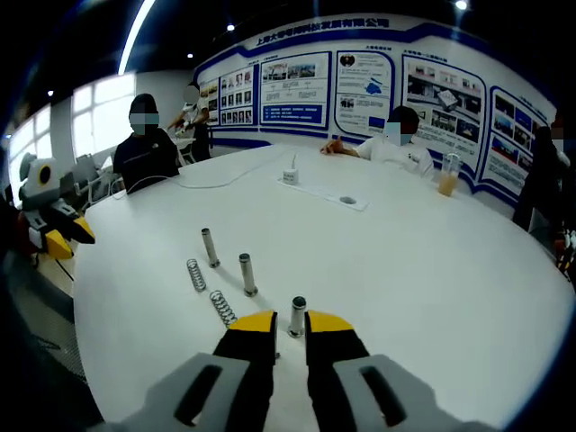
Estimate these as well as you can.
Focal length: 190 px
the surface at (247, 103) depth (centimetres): 266
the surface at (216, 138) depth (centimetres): 359
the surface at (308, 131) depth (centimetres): 229
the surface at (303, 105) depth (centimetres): 214
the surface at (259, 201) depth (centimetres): 43
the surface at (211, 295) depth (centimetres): 20
